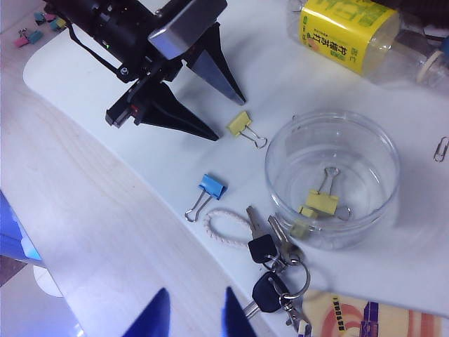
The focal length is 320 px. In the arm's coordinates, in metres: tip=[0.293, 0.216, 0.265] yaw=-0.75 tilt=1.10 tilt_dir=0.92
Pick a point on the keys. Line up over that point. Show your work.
Keys: pixel (266, 259)
Where the gripper would land: (260, 336)
Gap right in the image ≈ 0.008 m
Gap up in the image ≈ 0.056 m
Image right, in the arm's axes = (cos(yaw), sin(yaw)) = (cos(-0.75), sin(-0.75)) = (0.732, -0.682)
Image up, in the arm's axes = (-sin(yaw), cos(yaw)) = (0.682, 0.732)
Move = gap right × image right + gap up × image up = 0.008 × (0.732, -0.682) + 0.056 × (0.682, 0.732) = (0.044, 0.036) m
Goal = tip + move = (0.293, 0.216) + (0.044, 0.036) = (0.337, 0.252) m
Distance to move = √(0.044² + 0.036²) = 0.057 m
Lined up before the move (within 0.02 m)? 0.057 ≥ 0.02, so no
